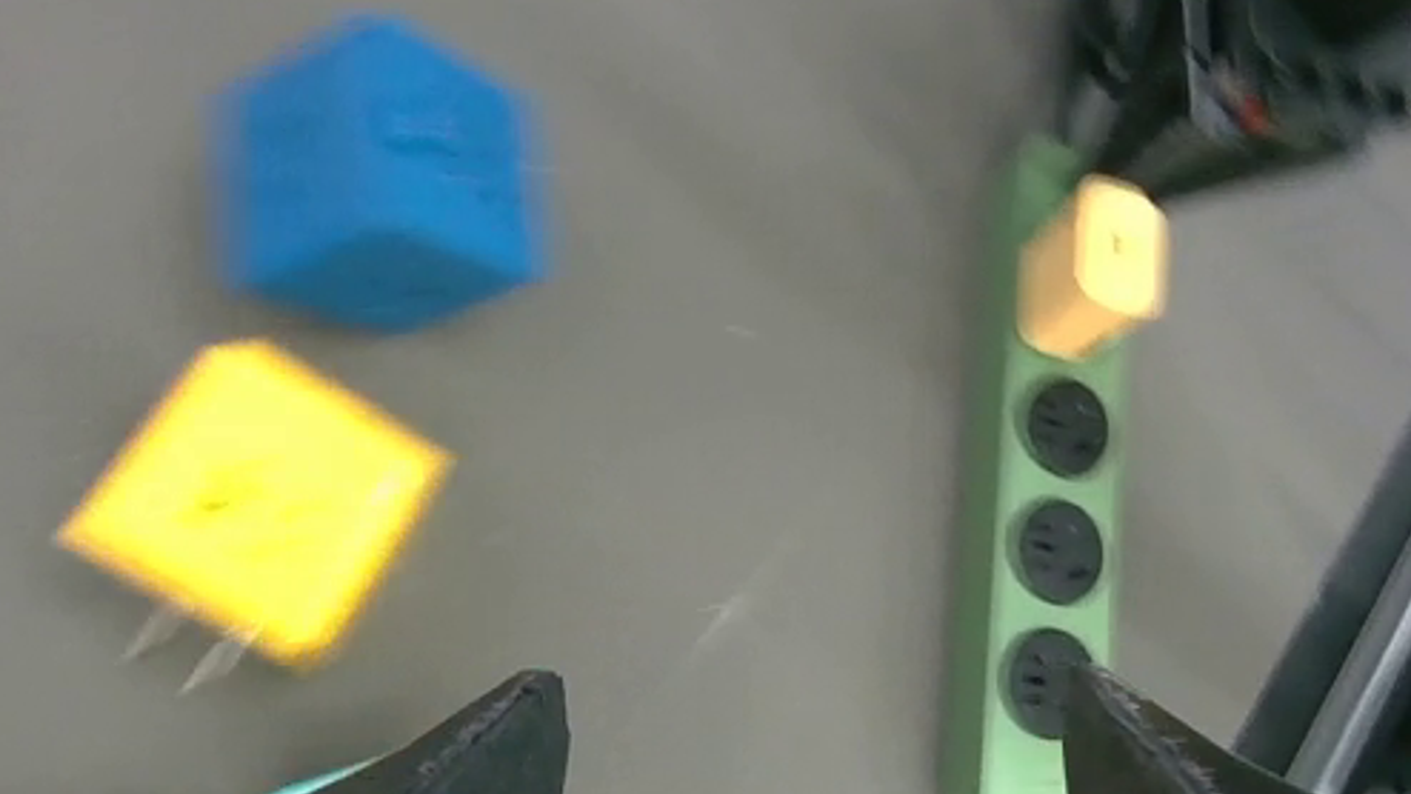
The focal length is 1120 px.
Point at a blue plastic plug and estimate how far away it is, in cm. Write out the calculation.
Location: (378, 195)
Edges: (217, 182), (531, 166)
Apparent size = sqrt((531 - 217)^2 + (182 - 166)^2) = 314 px
Actual size: about 8.2 cm
Depth = focal length * actual size / apparent size = 1120 * 8.2 / 314 = 29.2 cm
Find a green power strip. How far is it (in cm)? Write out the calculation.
Location: (1038, 492)
Edges: (963, 481), (1117, 491)
Apparent size = sqrt((1117 - 963)^2 + (491 - 481)^2) = 154 px
Actual size: about 5.3 cm
Depth = focal length * actual size / apparent size = 1120 * 5.3 / 154 = 38.5 cm
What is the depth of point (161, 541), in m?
0.26
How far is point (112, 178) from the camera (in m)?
0.32
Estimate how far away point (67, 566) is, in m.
0.30
